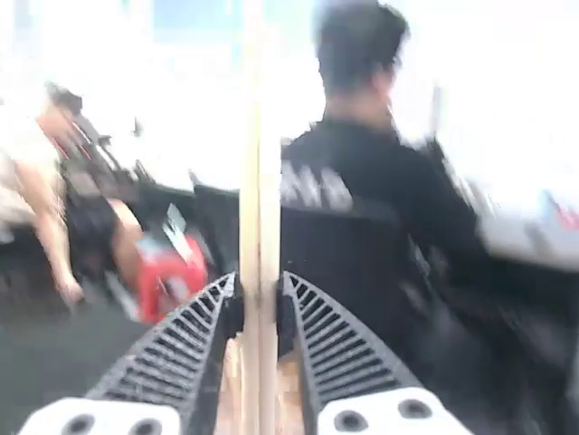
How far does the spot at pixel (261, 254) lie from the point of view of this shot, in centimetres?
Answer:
approx. 12.8 cm
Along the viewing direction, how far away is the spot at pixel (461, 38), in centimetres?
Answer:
approx. 192.8 cm
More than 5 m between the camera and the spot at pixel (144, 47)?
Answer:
no
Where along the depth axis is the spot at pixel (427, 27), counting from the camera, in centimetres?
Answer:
approx. 197.1 cm
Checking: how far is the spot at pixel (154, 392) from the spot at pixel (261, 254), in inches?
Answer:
approx. 2.2 in
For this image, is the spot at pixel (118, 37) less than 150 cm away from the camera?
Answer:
no
